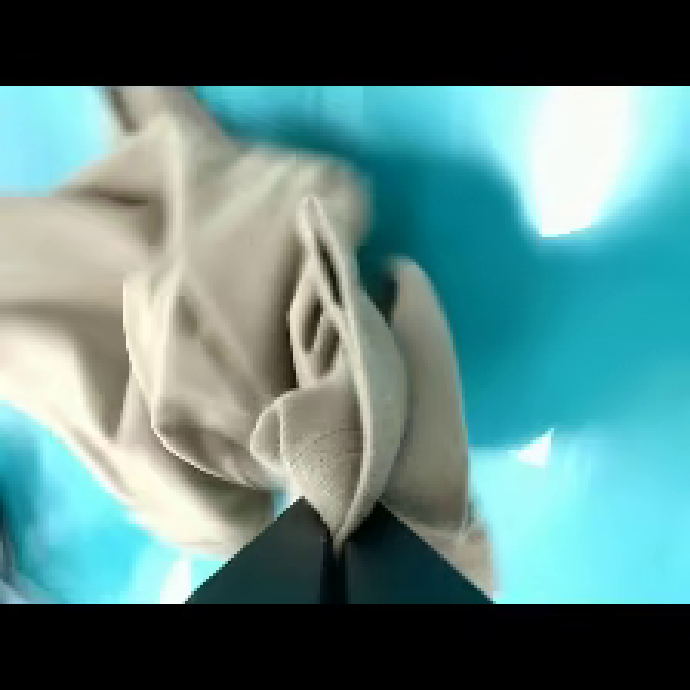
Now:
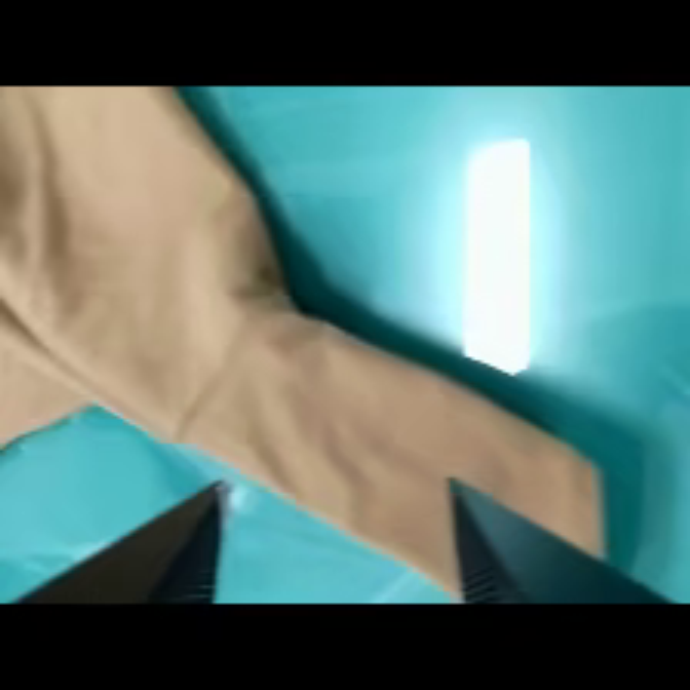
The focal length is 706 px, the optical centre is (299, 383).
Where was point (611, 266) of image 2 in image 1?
out of view
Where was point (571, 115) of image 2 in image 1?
out of view
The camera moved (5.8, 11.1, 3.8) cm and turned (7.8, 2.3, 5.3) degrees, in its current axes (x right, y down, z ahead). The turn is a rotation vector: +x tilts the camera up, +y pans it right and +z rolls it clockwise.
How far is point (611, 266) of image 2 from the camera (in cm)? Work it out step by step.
In image 1: out of view, so can't triangulate
Depth by eye ≈ 22.6 cm
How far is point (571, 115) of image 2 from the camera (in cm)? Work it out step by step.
In image 1: out of view, so can't triangulate
Depth by eye ≈ 22.0 cm
